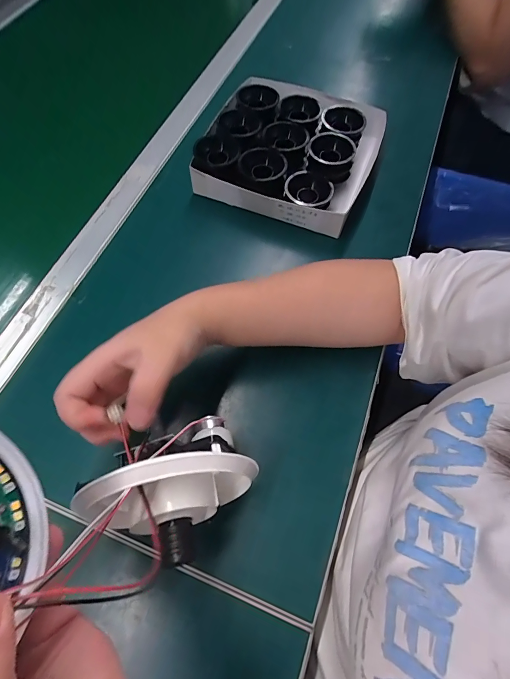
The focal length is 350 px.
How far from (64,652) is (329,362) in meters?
0.28

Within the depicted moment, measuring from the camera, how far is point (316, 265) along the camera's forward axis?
324 millimetres

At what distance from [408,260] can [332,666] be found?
0.36 metres

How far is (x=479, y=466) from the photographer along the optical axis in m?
0.21

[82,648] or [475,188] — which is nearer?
[82,648]

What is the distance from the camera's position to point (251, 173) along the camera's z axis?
42.6cm

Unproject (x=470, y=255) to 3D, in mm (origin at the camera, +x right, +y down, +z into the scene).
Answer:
(175, -69, 285)

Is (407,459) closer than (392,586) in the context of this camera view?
No

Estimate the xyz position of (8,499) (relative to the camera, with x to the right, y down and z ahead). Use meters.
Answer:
(-0.111, 0.072, 0.157)

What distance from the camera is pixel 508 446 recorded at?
0.20 m

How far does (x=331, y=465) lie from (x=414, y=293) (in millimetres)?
173

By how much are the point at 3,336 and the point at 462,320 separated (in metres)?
0.44

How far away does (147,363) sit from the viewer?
23.0 cm

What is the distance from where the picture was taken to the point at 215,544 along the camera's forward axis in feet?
0.98

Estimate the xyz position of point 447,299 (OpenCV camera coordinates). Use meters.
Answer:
(0.150, -0.031, 0.272)

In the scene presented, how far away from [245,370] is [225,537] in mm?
152

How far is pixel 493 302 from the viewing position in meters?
0.25

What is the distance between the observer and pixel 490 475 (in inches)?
7.95

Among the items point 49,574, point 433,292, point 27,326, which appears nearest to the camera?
point 49,574

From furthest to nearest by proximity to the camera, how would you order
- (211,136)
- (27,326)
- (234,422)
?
1. (211,136)
2. (27,326)
3. (234,422)

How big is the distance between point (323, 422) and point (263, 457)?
0.223ft

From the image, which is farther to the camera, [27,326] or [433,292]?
[27,326]

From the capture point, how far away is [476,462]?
0.709 feet
